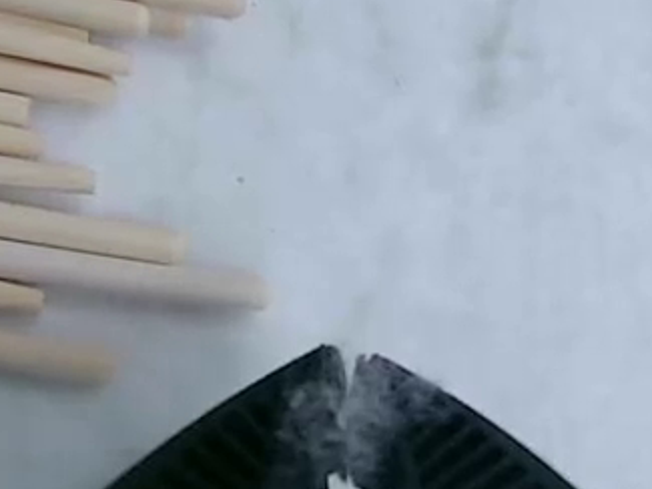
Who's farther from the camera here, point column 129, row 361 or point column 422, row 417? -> point column 129, row 361
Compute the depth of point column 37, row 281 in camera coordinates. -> ~5.9 inches
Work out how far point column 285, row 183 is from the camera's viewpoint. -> ~6.4 inches
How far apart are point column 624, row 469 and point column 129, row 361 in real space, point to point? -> ~3.6 inches
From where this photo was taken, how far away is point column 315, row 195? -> ~6.4 inches
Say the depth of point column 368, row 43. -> ~6.7 inches
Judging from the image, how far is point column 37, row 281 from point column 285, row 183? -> ~1.7 inches
